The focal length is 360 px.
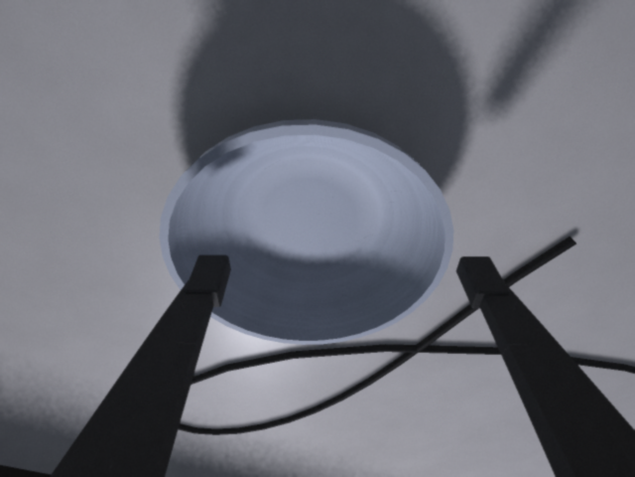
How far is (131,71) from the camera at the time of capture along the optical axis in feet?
0.397

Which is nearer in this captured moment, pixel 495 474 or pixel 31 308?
pixel 31 308

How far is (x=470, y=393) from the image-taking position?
26.4cm

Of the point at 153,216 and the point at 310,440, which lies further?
the point at 310,440

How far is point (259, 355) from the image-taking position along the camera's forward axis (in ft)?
0.757

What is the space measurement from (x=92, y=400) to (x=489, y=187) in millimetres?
300

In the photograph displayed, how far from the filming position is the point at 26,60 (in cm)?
11.8

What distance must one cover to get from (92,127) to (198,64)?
4.9 centimetres

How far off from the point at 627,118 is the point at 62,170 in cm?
21.6

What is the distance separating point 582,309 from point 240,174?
0.200m

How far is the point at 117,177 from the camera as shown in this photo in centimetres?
14.7

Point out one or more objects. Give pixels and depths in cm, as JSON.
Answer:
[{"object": "bowl", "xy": [311, 231], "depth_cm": 16.0}]

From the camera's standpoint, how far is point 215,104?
0.128 metres

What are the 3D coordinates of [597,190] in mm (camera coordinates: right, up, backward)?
(118, 20, -152)

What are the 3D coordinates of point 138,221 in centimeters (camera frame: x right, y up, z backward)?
(-8.0, 0.8, -16.1)

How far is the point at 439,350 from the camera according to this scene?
0.221 meters

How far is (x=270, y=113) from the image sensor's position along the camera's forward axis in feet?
0.428

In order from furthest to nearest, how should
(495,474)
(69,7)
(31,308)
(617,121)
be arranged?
(495,474), (31,308), (617,121), (69,7)
